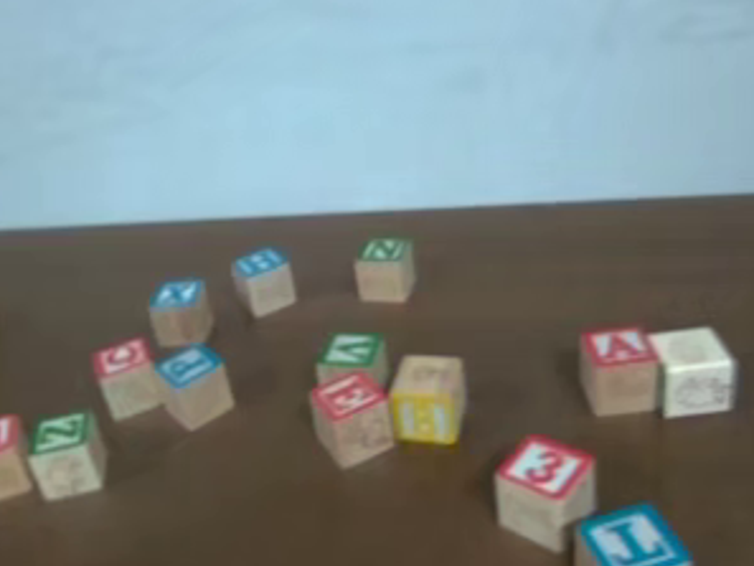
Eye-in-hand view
Input: What's the blue-lettered cube at (196, 389)'s width? Give it in millimeters.
Output: 34 mm
Input: is the yellow cube at (427, 387) over 60 mm wide
Output: no
Input: Estimate how far from the lens the blue-lettered cube at (196, 389) is. Give it in millimeters.
Output: 446 mm
